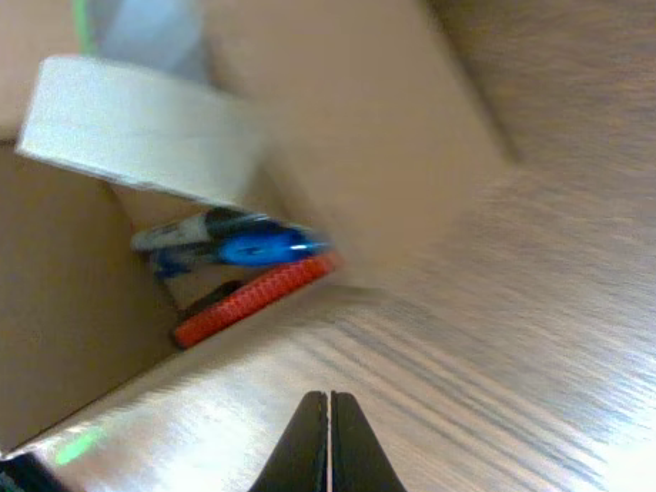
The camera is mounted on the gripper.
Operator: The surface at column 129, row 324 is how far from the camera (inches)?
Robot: 9.5 inches
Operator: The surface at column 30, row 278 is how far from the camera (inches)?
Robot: 8.5 inches
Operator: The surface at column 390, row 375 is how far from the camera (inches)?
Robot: 7.7 inches
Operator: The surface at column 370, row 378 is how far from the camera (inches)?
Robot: 7.9 inches
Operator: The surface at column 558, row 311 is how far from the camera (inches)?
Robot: 5.9 inches
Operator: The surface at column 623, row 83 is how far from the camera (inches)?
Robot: 4.9 inches
